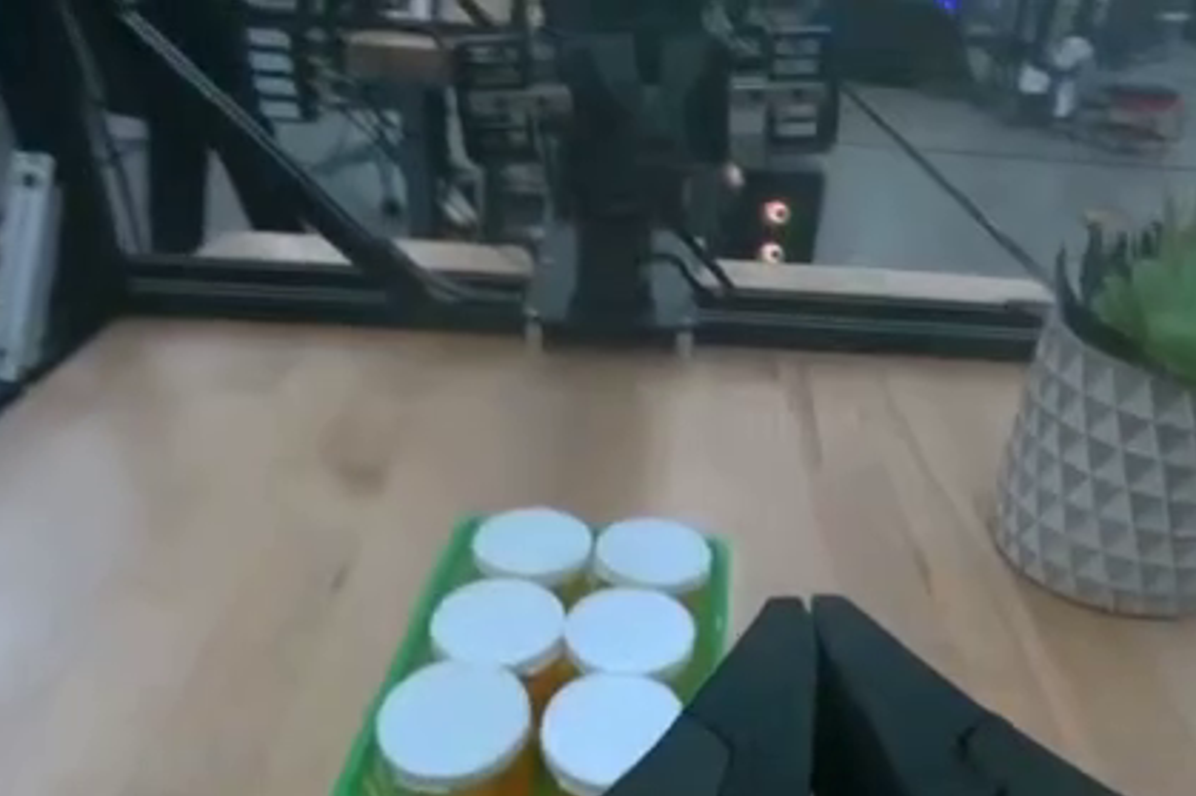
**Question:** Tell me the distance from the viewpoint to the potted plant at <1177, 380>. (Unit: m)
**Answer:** 0.399 m.

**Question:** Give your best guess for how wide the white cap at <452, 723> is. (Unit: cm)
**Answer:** 4.6 cm.

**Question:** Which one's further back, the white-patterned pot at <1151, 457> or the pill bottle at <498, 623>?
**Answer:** The white-patterned pot.

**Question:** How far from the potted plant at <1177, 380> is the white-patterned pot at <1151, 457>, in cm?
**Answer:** 3.7 cm.

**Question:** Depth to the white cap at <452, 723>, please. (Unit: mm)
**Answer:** 281 mm.

